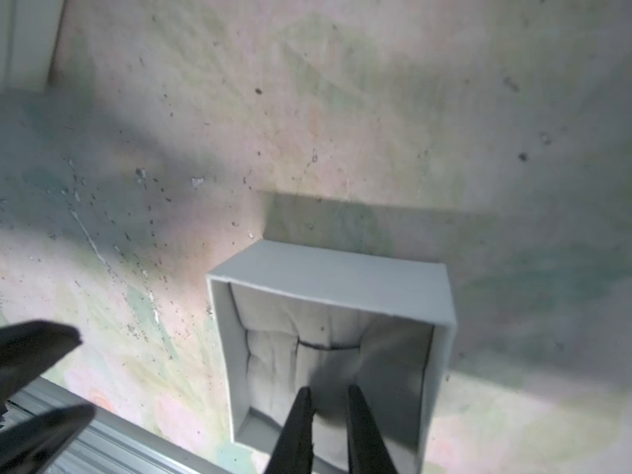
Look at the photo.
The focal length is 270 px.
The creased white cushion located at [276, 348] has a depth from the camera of 10.0 centimeters.
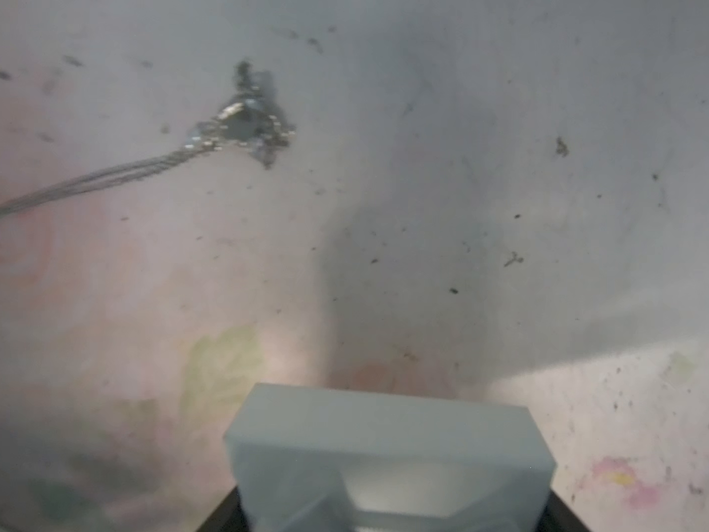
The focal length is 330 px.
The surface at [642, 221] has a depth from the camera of 9.3 centimeters.
